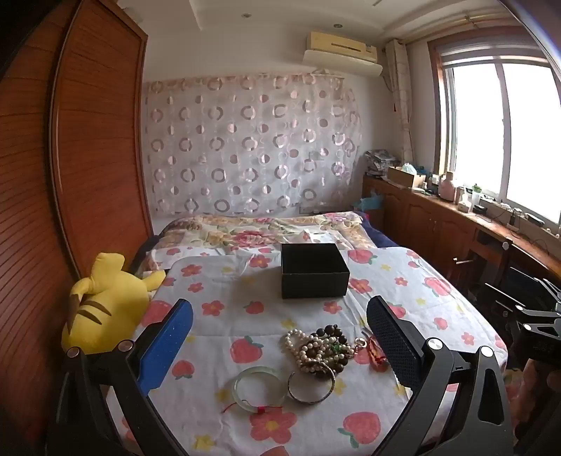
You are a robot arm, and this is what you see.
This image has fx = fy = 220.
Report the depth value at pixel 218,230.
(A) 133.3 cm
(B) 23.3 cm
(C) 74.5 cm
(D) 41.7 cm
A
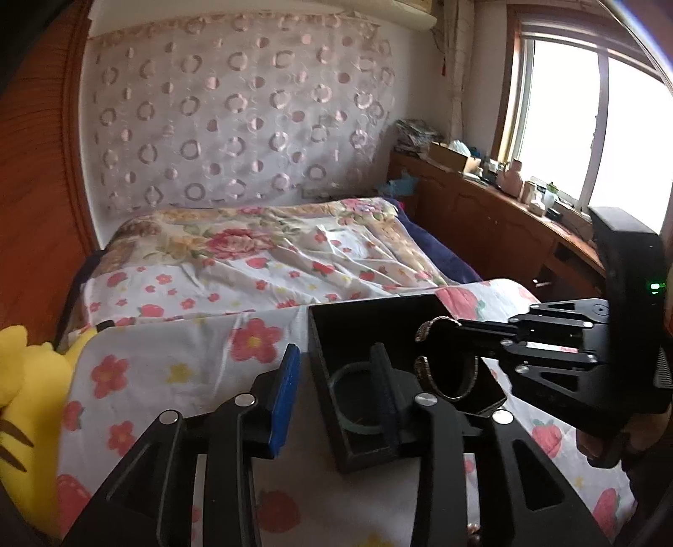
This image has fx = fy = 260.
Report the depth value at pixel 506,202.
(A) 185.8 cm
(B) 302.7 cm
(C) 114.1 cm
C
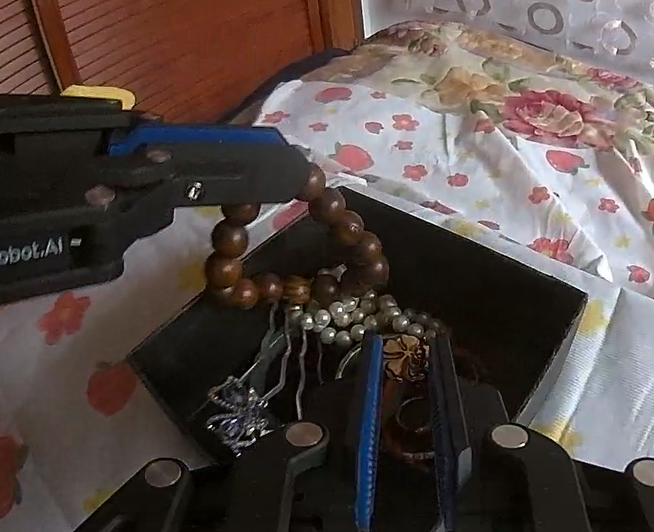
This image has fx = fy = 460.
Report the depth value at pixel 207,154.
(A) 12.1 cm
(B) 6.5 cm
A
